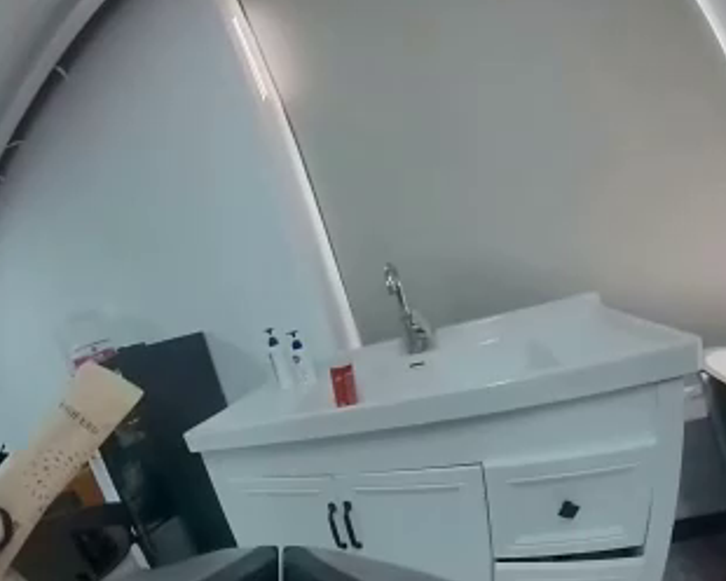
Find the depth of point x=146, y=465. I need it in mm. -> Around 1003 mm.
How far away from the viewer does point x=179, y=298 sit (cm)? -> Around 127.4 cm.
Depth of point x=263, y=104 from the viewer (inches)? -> Around 46.5 in.
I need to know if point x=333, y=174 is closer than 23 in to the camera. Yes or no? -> No.
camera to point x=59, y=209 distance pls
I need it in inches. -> Around 57.5 in.
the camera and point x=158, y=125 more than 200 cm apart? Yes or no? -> No.
